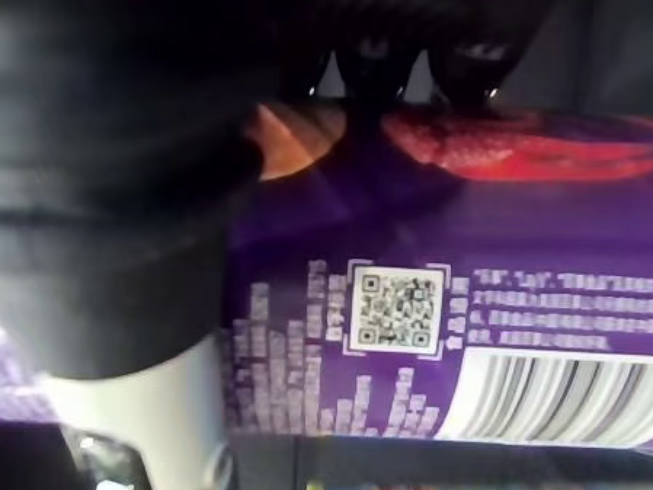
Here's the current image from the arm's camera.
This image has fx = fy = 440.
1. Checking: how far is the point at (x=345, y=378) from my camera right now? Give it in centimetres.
approx. 7.8 centimetres
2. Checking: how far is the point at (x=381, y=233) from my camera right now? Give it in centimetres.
approx. 7.4 centimetres
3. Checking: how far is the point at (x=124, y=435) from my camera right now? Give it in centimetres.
approx. 6.4 centimetres
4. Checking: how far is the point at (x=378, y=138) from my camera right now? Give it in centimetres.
approx. 8.2 centimetres
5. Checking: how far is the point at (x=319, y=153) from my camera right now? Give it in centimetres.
approx. 7.8 centimetres
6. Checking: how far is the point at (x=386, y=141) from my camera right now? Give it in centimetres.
approx. 8.2 centimetres
